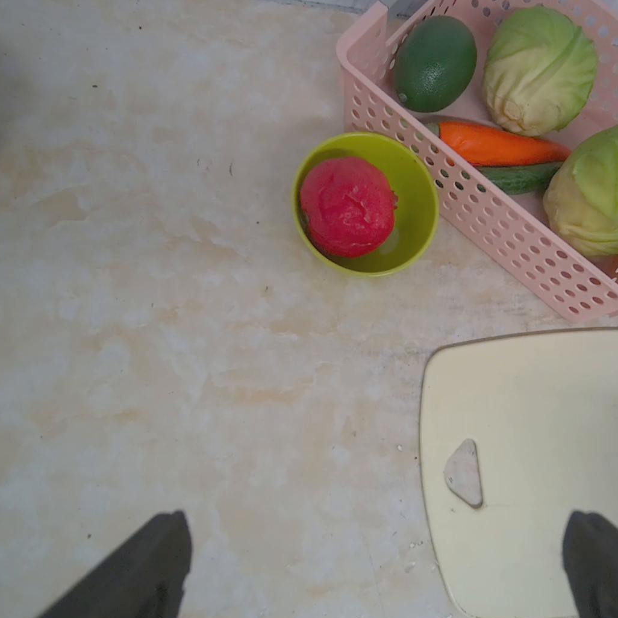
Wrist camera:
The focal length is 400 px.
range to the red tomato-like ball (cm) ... 27.8
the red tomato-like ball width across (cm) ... 6.4
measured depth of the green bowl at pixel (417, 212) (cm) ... 32.2
